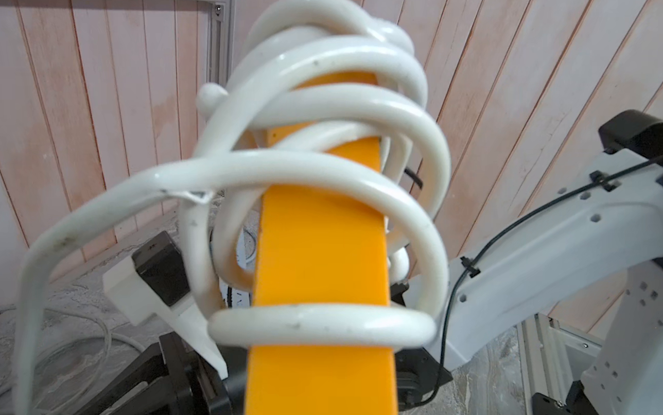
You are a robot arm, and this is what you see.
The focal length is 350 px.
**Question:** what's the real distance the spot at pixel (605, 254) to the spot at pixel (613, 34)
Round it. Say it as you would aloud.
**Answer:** forty-five centimetres

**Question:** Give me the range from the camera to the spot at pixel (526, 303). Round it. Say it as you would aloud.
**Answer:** twenty-six centimetres

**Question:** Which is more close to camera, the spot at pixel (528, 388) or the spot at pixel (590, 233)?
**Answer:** the spot at pixel (590, 233)

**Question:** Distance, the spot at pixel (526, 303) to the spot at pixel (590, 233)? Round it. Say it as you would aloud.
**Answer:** six centimetres

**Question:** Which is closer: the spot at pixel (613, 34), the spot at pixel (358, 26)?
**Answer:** the spot at pixel (358, 26)

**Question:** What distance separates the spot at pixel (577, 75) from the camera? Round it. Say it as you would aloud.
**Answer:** fifty-seven centimetres

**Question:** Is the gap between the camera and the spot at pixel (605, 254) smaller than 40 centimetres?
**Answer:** yes

